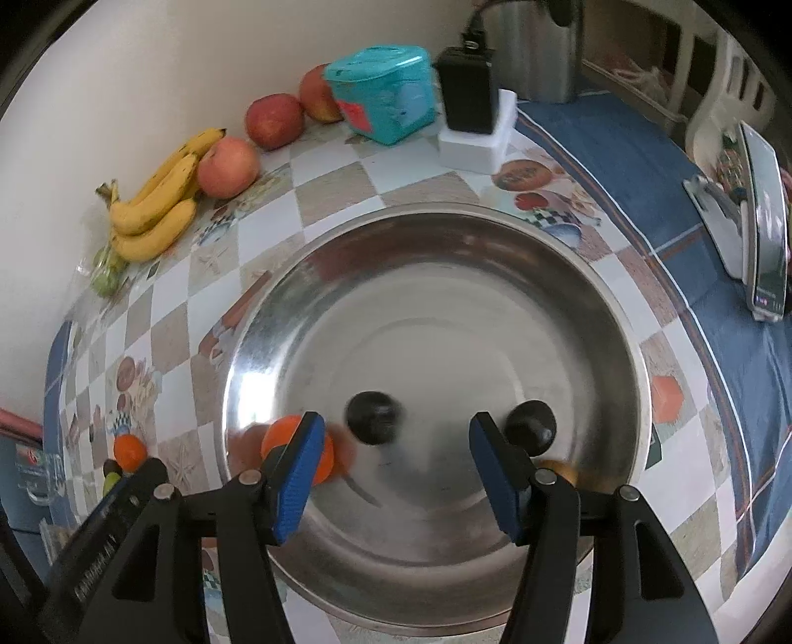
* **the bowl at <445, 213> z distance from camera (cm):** 16.6
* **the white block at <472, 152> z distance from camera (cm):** 19.8
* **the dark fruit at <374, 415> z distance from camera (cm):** 14.9
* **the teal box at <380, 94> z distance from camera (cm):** 19.4
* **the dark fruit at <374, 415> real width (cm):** 3.0
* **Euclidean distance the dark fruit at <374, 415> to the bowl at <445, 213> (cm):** 12.1
